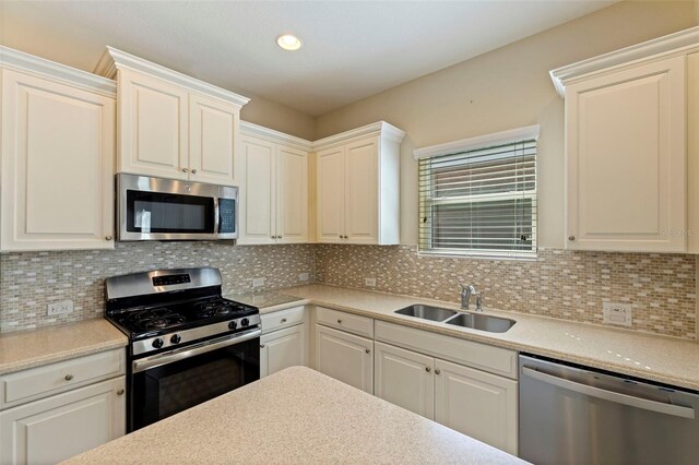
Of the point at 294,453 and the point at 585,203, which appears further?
the point at 585,203

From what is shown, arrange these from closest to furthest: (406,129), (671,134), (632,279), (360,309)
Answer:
(671,134)
(632,279)
(360,309)
(406,129)

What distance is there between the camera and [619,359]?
145cm

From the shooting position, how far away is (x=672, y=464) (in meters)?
1.30

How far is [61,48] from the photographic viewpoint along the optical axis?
2072 millimetres

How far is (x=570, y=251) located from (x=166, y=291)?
277cm

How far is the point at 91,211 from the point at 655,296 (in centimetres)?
319

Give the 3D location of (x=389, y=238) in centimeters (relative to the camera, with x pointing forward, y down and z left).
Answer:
(278, 5, -34)

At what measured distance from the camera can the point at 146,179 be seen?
6.61ft

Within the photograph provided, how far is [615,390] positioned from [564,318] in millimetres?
688

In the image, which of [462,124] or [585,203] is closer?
[585,203]

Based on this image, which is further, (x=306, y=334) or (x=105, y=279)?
(x=306, y=334)

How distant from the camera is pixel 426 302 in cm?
257

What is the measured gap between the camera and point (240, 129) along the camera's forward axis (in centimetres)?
264

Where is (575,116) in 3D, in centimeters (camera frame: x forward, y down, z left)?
(176, -63, -122)

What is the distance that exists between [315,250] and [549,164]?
7.64 feet

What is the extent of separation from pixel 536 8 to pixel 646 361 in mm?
1982

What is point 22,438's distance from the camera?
1.46 m

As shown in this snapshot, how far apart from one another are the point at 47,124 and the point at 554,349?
285 cm

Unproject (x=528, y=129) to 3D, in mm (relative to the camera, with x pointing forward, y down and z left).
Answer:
(2195, -695, -1202)

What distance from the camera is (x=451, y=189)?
2.63 m

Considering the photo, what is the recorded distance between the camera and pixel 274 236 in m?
2.90

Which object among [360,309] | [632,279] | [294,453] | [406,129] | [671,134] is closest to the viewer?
[294,453]
